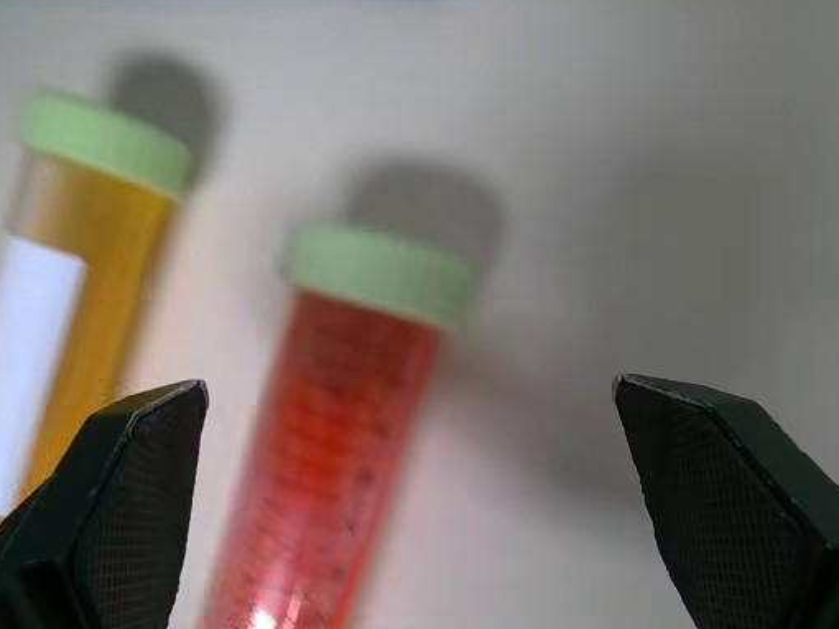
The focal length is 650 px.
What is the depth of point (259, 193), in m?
0.143
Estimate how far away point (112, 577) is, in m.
0.069
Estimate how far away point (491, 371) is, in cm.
12.9
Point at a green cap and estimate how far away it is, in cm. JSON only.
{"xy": [68, 127], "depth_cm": 12.6}
